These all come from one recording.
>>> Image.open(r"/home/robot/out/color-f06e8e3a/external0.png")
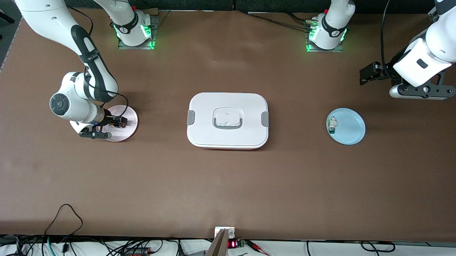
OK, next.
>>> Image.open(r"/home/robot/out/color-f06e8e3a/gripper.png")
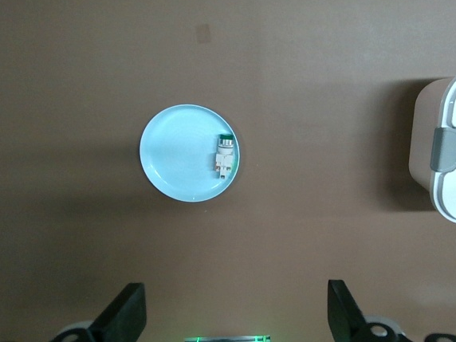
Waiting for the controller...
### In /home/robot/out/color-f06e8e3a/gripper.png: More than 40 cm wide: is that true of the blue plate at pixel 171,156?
Nope.

